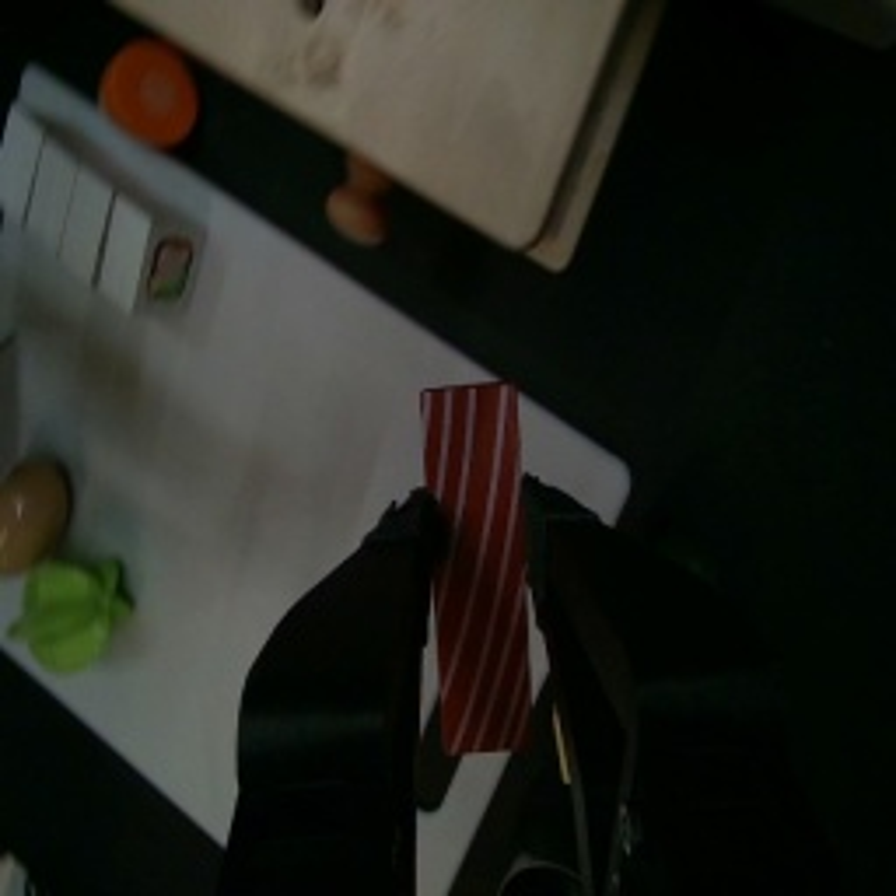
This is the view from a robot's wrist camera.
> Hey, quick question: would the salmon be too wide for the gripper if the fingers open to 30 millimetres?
Nope
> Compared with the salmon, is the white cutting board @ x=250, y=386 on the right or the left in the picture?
left
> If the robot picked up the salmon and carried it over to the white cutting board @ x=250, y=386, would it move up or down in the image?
up
